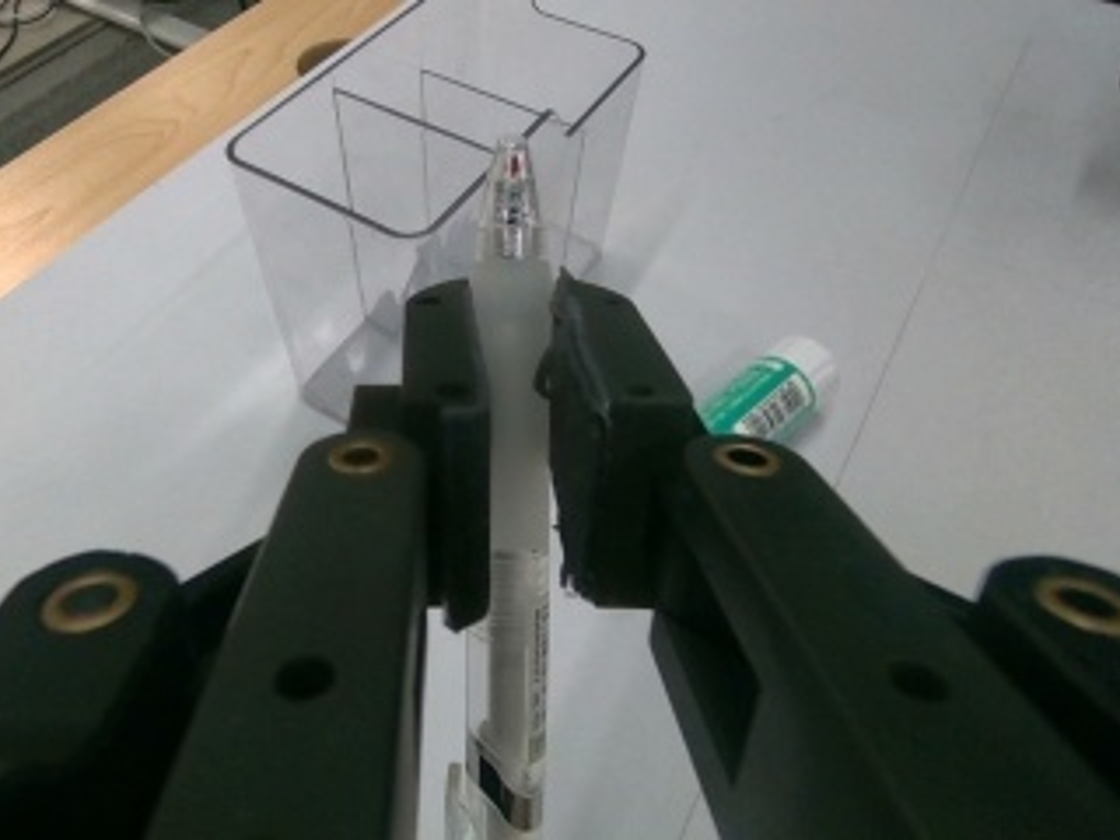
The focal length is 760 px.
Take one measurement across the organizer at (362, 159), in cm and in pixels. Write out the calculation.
Actual span ≈ 13.8 cm
Edges: (264, 279), (643, 54)
Span in pixels = √((643 − 264)² + (279 − 54)²) = 441 px
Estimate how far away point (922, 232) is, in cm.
31.5
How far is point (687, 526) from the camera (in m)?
0.077
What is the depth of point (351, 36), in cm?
43.8
